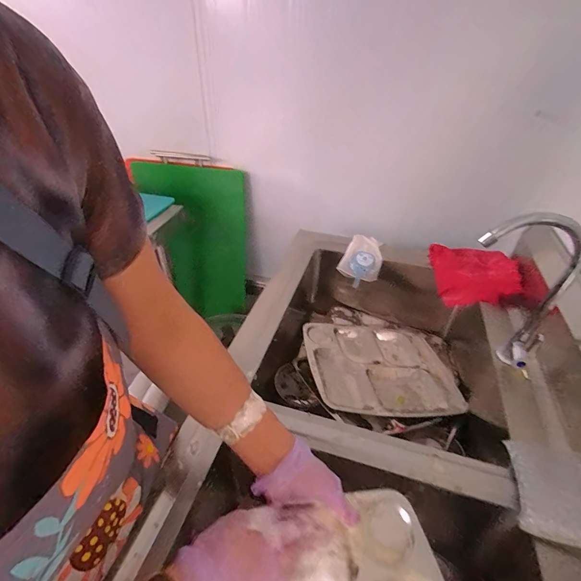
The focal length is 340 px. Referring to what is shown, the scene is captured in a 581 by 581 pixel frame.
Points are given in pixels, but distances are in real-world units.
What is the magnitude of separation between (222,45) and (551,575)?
1.300 m

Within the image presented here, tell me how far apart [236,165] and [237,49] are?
0.318 m

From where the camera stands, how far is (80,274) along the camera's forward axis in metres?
0.206

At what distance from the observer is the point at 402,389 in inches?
28.86

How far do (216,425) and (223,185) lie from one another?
3.119ft

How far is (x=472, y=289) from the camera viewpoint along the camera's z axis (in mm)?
791

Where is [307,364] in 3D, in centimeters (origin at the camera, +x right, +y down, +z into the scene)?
(3.5, 15.3, 69.6)

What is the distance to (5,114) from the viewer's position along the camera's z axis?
0.164 meters

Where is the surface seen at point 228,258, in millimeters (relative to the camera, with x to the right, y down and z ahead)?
(-235, -123, 1280)

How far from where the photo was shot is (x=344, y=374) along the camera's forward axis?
0.710m

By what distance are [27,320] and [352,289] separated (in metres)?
0.955

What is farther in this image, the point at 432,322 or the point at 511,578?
the point at 432,322

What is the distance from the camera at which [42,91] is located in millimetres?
174

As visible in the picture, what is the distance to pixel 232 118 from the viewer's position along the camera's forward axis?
3.620ft

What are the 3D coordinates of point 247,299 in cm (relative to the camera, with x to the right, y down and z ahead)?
(-16.6, 3.6, 130.6)

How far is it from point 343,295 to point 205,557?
81.3cm

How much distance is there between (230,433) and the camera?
0.361m

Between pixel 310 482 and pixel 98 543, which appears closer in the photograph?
pixel 98 543

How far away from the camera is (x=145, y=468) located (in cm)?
39.3

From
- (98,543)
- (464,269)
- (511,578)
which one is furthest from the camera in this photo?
(464,269)

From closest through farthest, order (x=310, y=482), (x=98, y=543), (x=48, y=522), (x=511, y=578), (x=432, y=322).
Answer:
(x=48, y=522)
(x=98, y=543)
(x=310, y=482)
(x=511, y=578)
(x=432, y=322)

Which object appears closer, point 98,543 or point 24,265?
point 24,265

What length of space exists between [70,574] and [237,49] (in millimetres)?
1163
